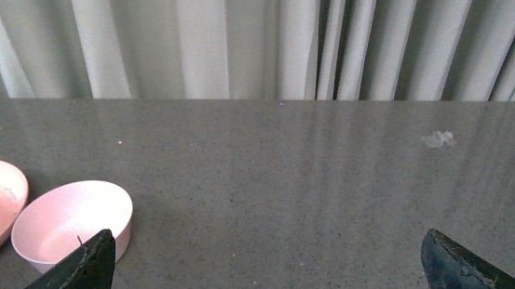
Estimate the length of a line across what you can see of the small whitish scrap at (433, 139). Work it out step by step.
Real size ≈ 5.3 cm
Edge pixels: (422, 139), (454, 139)
Apparent size = 454 - 422 = 32 px
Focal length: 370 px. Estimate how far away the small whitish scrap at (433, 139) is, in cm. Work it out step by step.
Depth = focal length × real size / apparent size = 370 × 5.3 / 32 = 61.3 cm
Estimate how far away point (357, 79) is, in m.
0.674
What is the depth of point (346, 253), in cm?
39.4
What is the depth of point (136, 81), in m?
0.721
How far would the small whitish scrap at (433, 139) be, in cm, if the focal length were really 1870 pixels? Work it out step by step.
Depth = focal length × real size / apparent size = 1870 × 5.3 / 32 = 309.7 cm
